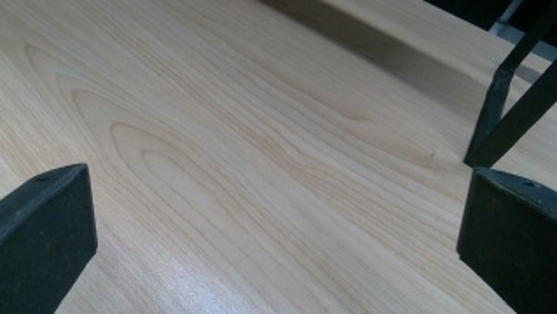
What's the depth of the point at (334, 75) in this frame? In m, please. 0.341 m.
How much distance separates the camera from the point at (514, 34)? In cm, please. 159.0 cm.
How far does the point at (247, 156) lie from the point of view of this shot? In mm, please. 228 mm.
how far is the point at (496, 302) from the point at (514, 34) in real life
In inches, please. 67.1 in.
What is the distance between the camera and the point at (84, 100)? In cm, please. 21.7 cm.
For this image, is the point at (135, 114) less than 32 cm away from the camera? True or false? True.
